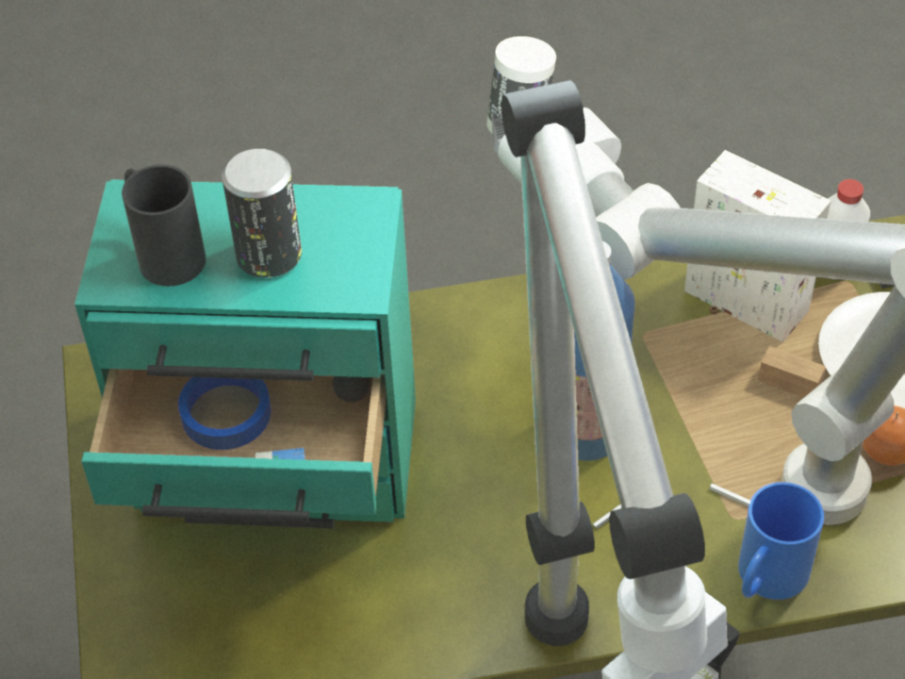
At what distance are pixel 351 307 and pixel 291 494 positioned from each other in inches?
7.79

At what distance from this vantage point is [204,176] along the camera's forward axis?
3.215 meters

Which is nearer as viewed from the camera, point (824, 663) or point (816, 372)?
point (816, 372)

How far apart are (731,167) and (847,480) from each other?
0.390 metres

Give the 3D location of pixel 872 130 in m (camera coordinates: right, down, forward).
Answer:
(0.774, -0.385, 3.248)

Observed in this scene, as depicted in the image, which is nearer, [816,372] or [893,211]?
[816,372]

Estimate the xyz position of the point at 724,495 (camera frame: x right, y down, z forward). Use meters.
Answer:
(0.308, 0.177, 1.997)

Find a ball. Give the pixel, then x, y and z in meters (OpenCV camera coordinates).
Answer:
[351,388], at (-0.106, 0.051, 1.838)

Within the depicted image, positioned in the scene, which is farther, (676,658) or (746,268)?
(746,268)

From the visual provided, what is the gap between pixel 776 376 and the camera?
208.5cm

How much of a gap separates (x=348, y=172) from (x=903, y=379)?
137.9 centimetres

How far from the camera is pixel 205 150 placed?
10.692ft

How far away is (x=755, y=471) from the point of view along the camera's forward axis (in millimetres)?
2021

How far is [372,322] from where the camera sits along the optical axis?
5.660 ft

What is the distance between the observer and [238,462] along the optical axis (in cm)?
172.9

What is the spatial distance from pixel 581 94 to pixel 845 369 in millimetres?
1609

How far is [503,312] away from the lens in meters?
2.184

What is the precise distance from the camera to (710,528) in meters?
1.974
